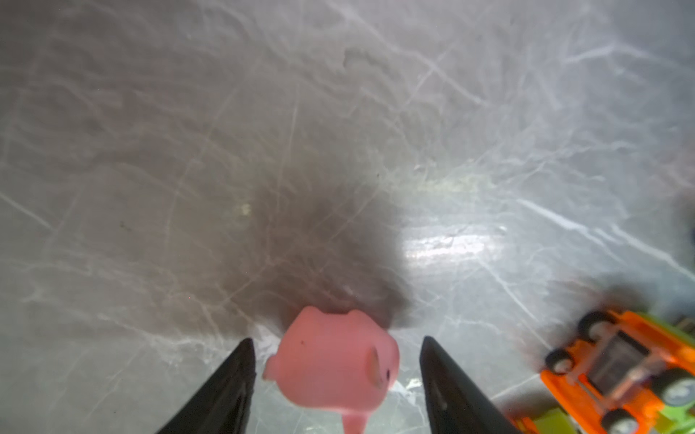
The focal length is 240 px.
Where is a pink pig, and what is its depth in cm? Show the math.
Pixel: (334, 364)
Opposite edges: (286, 331), (385, 393)
Apparent size = √((385 − 286)² + (393 − 331)²) = 117 px
Actual size ≈ 3.9 cm
Distance = focal length × actual size ÷ apparent size = 240 × 3.9 ÷ 117 = 8.0 cm
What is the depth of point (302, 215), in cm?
8.6
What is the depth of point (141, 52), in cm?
6.8
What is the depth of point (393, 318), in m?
0.103
